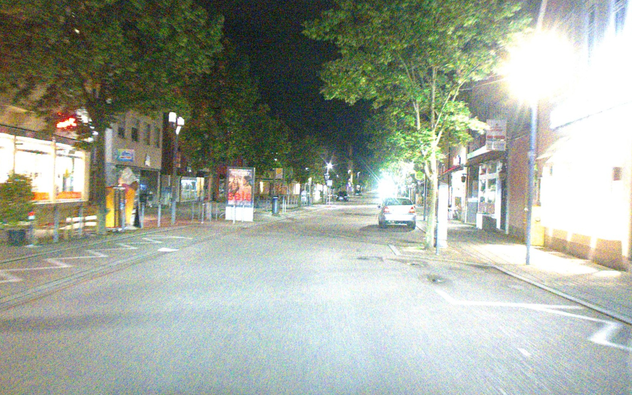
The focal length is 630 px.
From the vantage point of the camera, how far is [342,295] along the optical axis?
31.6 ft

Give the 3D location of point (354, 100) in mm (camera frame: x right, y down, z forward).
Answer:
(1039, -2506, 17017)

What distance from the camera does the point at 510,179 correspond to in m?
26.5

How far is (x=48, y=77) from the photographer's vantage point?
15067 mm

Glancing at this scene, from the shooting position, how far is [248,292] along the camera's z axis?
9665mm

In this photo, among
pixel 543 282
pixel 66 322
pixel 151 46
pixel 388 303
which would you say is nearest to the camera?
pixel 66 322

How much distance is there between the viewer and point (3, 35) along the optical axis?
15.1 meters

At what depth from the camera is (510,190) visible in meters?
26.5

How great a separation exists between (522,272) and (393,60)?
282 inches

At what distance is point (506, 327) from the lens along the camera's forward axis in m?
7.61

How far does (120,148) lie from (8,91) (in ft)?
58.8

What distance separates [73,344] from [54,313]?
5.09 ft

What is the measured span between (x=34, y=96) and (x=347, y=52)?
11656 mm

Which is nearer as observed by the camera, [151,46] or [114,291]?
[114,291]

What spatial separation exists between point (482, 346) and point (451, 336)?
465 millimetres

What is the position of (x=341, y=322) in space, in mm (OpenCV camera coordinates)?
(314, 1454, 7662)

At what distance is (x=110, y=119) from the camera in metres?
17.5

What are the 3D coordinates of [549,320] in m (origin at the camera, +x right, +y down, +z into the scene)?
(3.00, 1.51, 8.13)

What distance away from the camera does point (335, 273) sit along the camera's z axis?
12259 millimetres

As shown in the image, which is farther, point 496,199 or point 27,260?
point 496,199

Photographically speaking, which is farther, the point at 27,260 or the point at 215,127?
the point at 215,127

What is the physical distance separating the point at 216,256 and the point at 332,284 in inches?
189

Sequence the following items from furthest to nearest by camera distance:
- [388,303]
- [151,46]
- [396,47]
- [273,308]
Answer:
[151,46] > [396,47] > [388,303] > [273,308]
